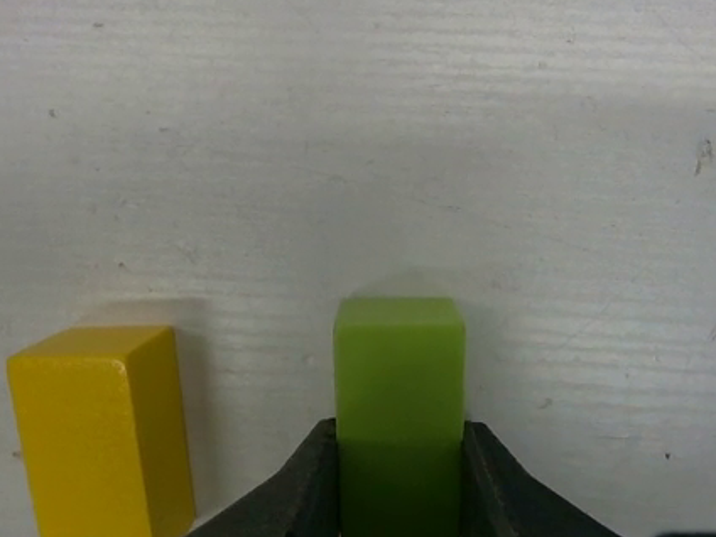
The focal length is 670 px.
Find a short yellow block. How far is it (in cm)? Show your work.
Location: (97, 390)
Endpoints: (22, 454), (185, 435)
Apparent size = sqrt((185 - 22)**2 + (454 - 435)**2) = 164 px
Actual size ~ 3.2 cm
Depth = focal length * actual size / apparent size = 670 * 3.2 / 164 = 13.1 cm
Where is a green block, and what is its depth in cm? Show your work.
Location: (401, 348)
Endpoints: (336, 428), (463, 428)
Apparent size = 463 - 336 = 127 px
Actual size ~ 2.4 cm
Depth = focal length * actual size / apparent size = 670 * 2.4 / 127 = 12.7 cm
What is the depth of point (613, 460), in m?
0.153
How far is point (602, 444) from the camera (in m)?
0.152
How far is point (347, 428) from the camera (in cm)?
12.4
